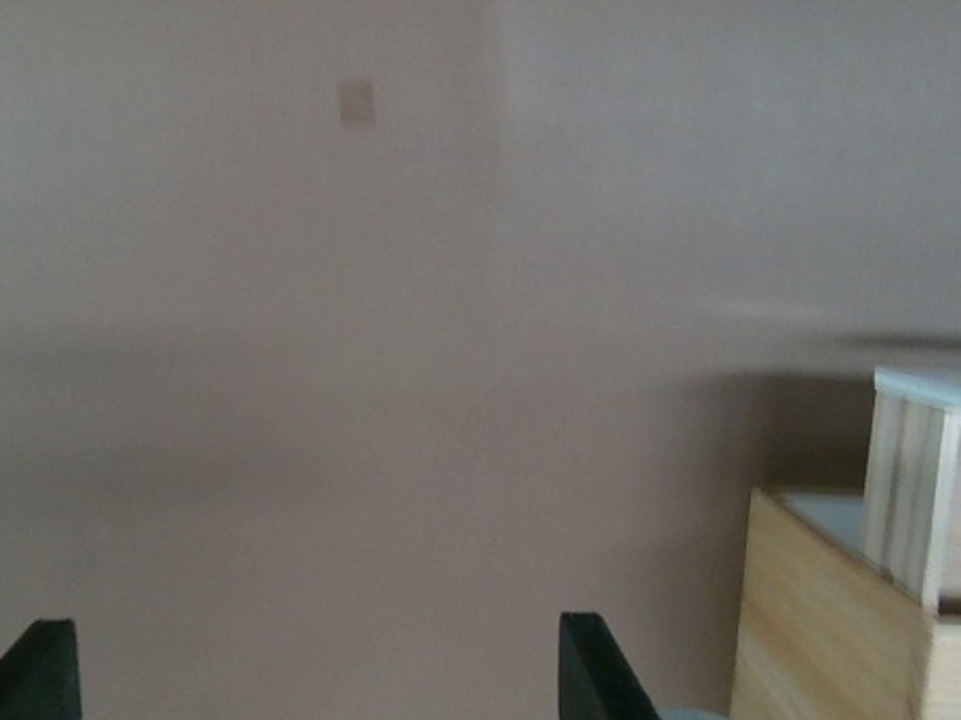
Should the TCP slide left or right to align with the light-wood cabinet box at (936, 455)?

Right

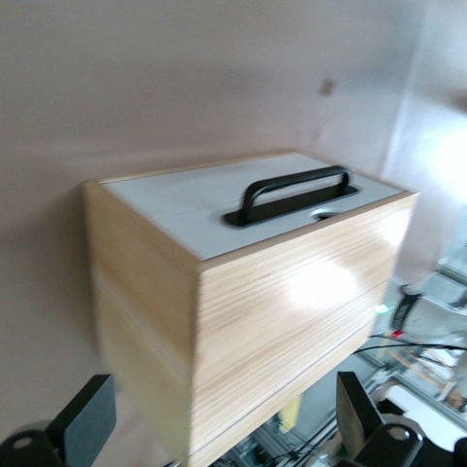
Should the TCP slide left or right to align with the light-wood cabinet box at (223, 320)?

Left

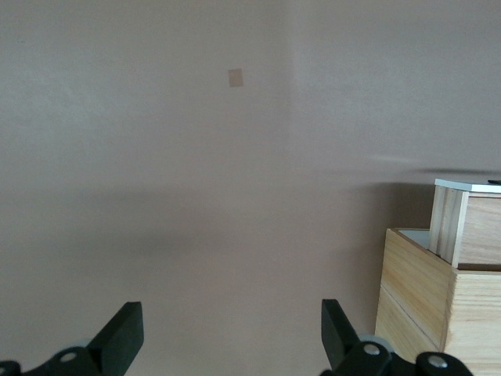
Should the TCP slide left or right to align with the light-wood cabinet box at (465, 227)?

Right

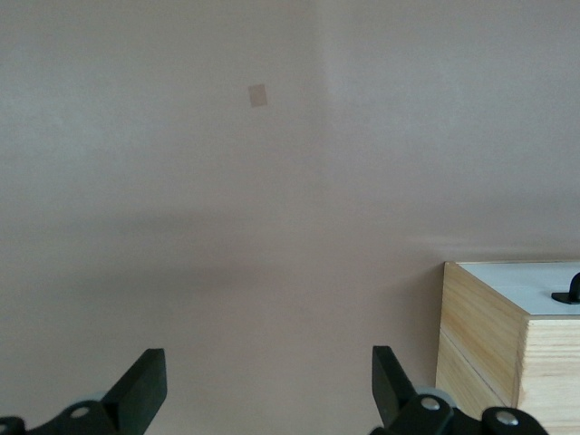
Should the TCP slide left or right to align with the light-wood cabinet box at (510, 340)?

Right

